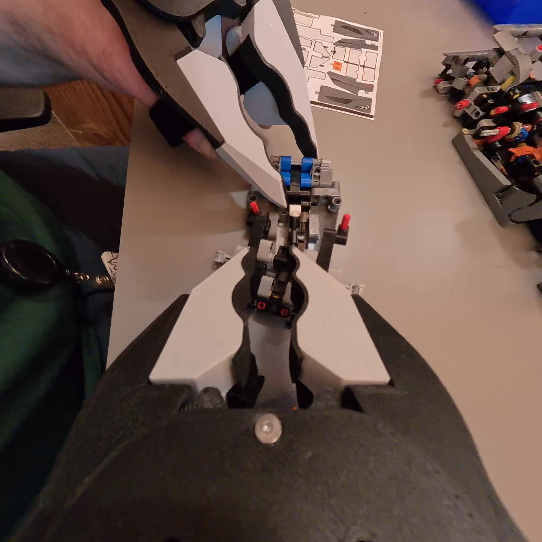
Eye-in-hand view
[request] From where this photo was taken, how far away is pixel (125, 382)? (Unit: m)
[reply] 0.062 metres
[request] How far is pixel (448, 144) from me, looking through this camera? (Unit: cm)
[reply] 23.0 centimetres
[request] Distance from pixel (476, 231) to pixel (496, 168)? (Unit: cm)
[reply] 6.4 centimetres
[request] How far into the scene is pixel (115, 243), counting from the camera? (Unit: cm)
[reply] 23.2 centimetres
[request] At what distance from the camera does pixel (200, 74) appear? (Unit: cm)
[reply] 11.9 centimetres
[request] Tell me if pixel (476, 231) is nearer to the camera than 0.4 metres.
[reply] yes
